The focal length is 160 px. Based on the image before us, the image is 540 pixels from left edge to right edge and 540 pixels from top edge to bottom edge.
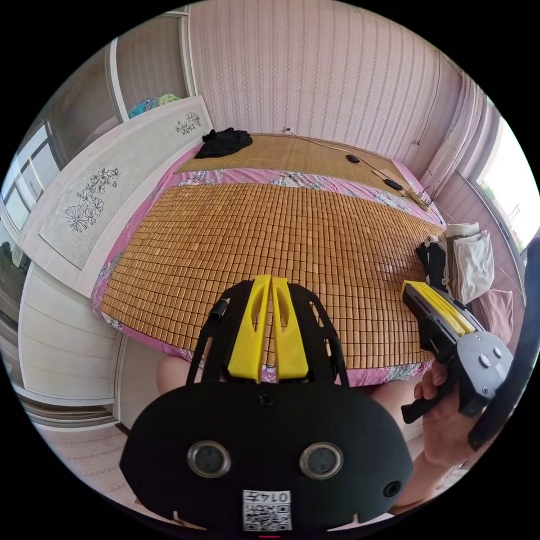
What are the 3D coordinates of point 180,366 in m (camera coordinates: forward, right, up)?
(0.423, -0.310, -0.305)

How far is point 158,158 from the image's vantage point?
84.4 cm

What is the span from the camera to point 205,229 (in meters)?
0.694

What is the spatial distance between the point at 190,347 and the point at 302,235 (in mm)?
623

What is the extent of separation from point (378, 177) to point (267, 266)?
124.7 centimetres

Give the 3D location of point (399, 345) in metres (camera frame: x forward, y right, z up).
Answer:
(0.456, 0.482, -0.269)

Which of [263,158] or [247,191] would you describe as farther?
[263,158]

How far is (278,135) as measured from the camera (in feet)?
4.425

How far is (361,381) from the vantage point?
16.69 inches

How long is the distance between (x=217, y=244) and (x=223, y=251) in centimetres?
4.7

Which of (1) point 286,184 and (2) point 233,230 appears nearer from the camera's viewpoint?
(2) point 233,230

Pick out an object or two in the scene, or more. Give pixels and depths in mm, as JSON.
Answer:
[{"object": "pink flowered sheet", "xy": [252, 179], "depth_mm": 890}, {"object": "black garment", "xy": [224, 141], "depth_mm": 1125}, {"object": "bed", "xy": [141, 210], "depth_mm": 795}]

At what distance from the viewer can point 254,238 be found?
0.666 m

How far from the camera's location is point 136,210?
800mm

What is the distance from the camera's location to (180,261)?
0.614 metres

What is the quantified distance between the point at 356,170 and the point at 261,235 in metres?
1.035

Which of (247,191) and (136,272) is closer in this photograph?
(136,272)

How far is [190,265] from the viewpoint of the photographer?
0.604 metres
